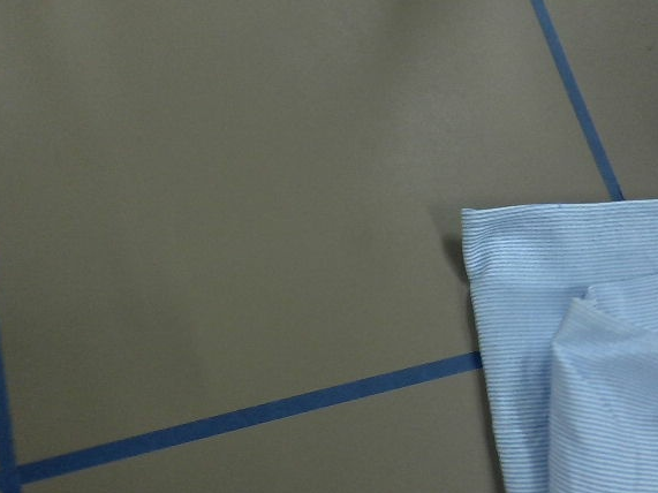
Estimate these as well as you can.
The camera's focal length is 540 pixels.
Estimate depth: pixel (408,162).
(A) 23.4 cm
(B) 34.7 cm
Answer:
(B) 34.7 cm
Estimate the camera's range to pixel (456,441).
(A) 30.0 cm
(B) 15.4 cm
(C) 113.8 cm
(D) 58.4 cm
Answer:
(A) 30.0 cm
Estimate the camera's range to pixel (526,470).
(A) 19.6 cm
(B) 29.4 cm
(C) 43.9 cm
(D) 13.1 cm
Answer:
(B) 29.4 cm
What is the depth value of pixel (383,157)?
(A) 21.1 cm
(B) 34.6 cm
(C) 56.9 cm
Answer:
(B) 34.6 cm
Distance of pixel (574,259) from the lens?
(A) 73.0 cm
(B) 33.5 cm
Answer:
(B) 33.5 cm
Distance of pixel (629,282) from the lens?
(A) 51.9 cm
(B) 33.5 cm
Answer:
(B) 33.5 cm
